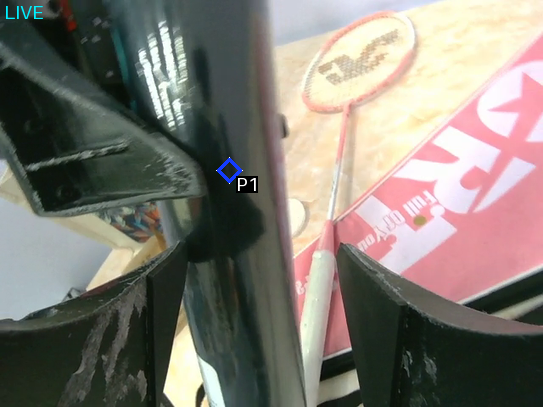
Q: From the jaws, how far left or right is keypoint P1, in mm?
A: 13 millimetres to the left
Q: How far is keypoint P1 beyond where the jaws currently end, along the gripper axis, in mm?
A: 15 millimetres
